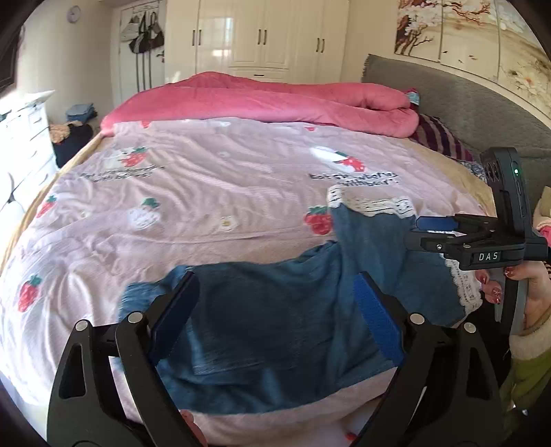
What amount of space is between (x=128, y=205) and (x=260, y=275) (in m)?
0.279

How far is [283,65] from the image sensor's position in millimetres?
2198

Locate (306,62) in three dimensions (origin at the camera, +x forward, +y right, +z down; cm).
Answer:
(221.9, 41.0, -207.7)

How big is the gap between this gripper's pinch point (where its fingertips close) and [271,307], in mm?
93

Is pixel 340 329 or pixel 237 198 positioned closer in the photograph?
pixel 340 329

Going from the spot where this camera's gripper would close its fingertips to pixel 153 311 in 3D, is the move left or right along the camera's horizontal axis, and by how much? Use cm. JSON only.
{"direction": "left", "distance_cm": 5.3}

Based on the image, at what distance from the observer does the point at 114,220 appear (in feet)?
0.939

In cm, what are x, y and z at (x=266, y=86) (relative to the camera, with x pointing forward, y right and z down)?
(116.9, -5.7, -85.4)

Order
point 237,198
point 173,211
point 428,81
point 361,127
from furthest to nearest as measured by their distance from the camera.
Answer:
point 428,81, point 361,127, point 237,198, point 173,211

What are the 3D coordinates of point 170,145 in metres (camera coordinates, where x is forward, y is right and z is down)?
(0.517, -0.292, -0.206)

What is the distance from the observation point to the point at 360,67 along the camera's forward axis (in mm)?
2069

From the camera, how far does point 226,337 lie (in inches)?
6.22

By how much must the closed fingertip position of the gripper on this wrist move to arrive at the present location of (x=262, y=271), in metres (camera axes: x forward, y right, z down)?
(0.095, -0.014, 0.022)

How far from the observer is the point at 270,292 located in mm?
214

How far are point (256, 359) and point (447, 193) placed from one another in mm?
634

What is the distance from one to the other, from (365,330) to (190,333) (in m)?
0.178

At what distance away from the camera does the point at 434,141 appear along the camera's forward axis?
0.899 meters

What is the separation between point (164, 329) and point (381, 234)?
0.299 meters

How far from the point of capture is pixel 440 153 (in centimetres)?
87.7

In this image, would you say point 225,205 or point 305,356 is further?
point 225,205

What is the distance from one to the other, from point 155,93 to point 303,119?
67.2 cm

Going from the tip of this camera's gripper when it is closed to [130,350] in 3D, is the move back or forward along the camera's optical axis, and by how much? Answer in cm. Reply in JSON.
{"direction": "back", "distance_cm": 8.1}

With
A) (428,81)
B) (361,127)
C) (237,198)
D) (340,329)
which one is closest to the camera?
(340,329)

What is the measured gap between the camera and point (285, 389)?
145 millimetres

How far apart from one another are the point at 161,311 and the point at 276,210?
0.294 m

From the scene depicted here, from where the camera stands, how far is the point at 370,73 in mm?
1669
